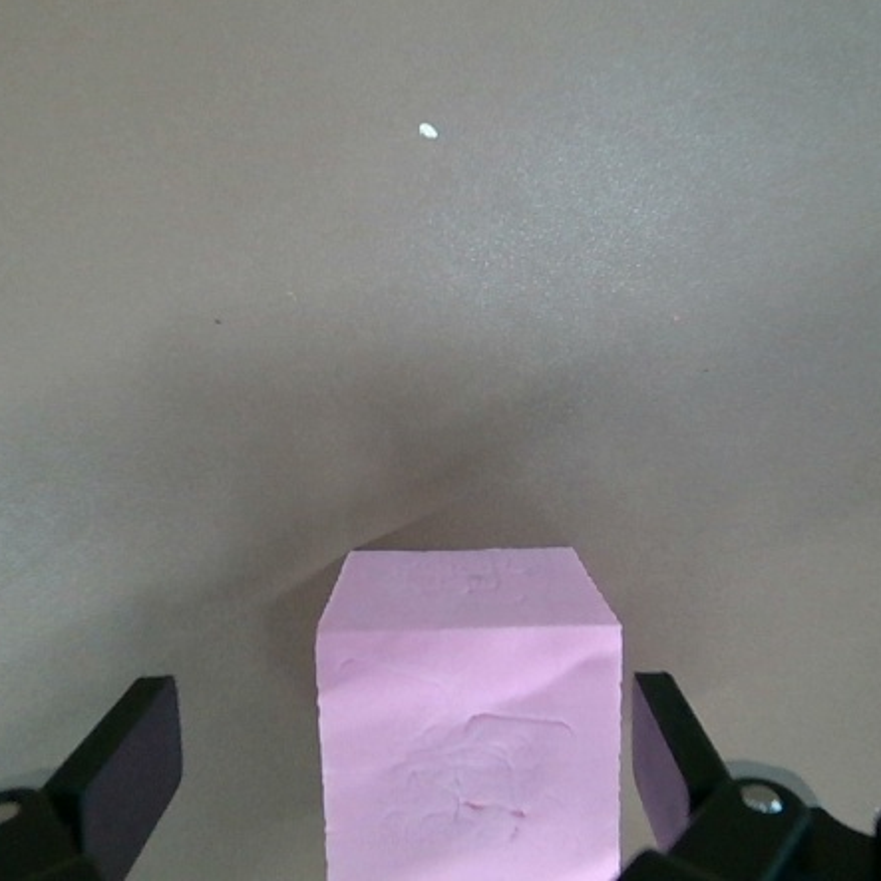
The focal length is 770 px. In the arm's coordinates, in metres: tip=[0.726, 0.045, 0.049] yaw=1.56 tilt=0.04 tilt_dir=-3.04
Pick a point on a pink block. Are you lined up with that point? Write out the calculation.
Pink block: pixel (470, 712)
Where the gripper would land: (405, 687)
Error right in the image ≈ 0.013 m
Error up in the image ≈ -0.003 m
Image right, in the arm's axes = (cos(yaw), sin(yaw)) = (cos(1.56), sin(1.56)) = (0.011, 1.000)
Image up, in the arm's axes = (-sin(yaw), cos(yaw)) = (-1.000, 0.011)
Move = error right × image right + error up × image up = 0.013 × (0.011, 1.000) + (-0.003) × (-1.000, 0.011) = (0.003, 0.013) m
Target = tip + move = (0.726, 0.045) + (0.003, 0.013) = (0.729, 0.058) m
Distance to move = √(0.003² + 0.013²) = 0.013 m
Lined up (within 0.02 m)? 0.013 < 0.02, so yes
